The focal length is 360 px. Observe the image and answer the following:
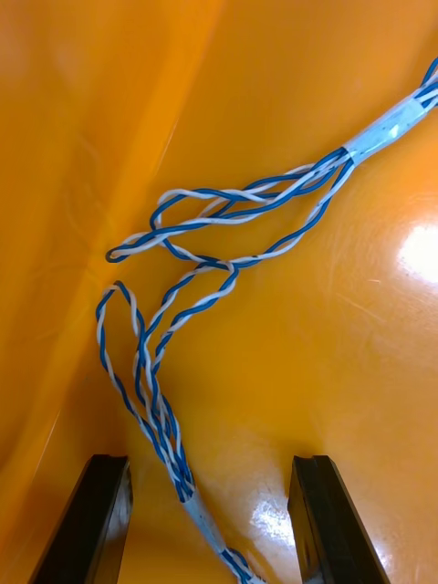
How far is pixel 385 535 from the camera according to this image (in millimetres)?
109

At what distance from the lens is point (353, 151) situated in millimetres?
80

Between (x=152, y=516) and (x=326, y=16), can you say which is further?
(x=152, y=516)

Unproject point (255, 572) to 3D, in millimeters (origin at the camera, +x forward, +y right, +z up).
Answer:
(113, 14, -89)

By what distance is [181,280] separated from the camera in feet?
0.30

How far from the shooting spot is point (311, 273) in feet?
0.30

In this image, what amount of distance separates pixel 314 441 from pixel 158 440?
0.04 meters

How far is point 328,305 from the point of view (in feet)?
0.30

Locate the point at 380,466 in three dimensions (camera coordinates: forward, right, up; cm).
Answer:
(10.3, 4.9, -5.1)

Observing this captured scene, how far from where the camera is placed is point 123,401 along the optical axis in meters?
0.10

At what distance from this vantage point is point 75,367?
9.7cm

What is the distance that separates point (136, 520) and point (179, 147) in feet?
0.36

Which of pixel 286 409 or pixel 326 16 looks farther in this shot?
pixel 286 409

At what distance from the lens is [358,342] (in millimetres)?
95

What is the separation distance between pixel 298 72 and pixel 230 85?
0.62 inches

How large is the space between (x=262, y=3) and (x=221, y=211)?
46 mm

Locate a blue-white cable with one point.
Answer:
[228,274]

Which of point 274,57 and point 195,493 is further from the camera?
point 195,493
